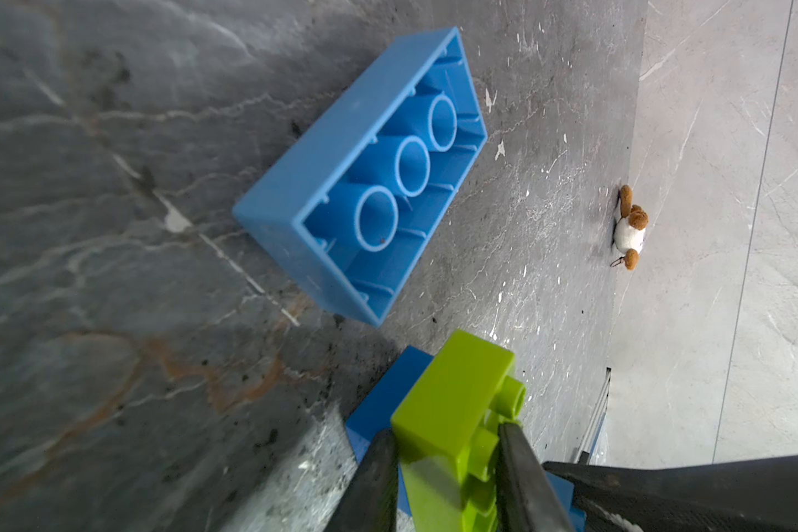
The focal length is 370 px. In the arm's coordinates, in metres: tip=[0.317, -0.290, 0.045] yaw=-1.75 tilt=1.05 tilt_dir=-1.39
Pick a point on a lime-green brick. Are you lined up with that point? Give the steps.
Lime-green brick: at (465, 397)
Spot straight below the gripper: (446, 451)
Offset right in the picture ≈ 0.000 m
Offset up in the picture ≈ 0.015 m
Picture right, in the arm's axes = (cos(yaw), sin(yaw)) = (cos(-1.75), sin(-1.75)) = (-0.178, -0.984)
Picture up, in the arm's axes = (-sin(yaw), cos(yaw)) = (0.984, -0.178)
Move = offset right × picture right + offset up × picture up = 0.000 × (-0.178, -0.984) + 0.015 × (0.984, -0.178) = (0.015, -0.003) m
New position = tip + move = (0.317, -0.290) + (0.015, -0.003) = (0.332, -0.293) m
Length of the move = √(0.015² + (-0.003)²) = 0.015 m
Lined up (within 0.02 m)? 0.015 < 0.02, so yes
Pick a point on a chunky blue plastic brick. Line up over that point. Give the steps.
Chunky blue plastic brick: at (346, 206)
Spot straight below the gripper: (446, 451)
Offset right in the picture ≈ -0.022 m
Offset up in the picture ≈ 0.060 m
Picture right, in the arm's axes = (cos(yaw), sin(yaw)) = (cos(-1.75), sin(-1.75)) = (-0.178, -0.984)
Picture up, in the arm's axes = (-sin(yaw), cos(yaw)) = (0.984, -0.178)
Move = offset right × picture right + offset up × picture up = -0.022 × (-0.178, -0.984) + 0.060 × (0.984, -0.178) = (0.063, 0.011) m
New position = tip + move = (0.317, -0.290) + (0.063, 0.011) = (0.380, -0.279) m
Length of the move = √(0.063² + 0.011²) = 0.064 m
Lined up already (within 0.02 m)? 0.064 ≥ 0.02, so no
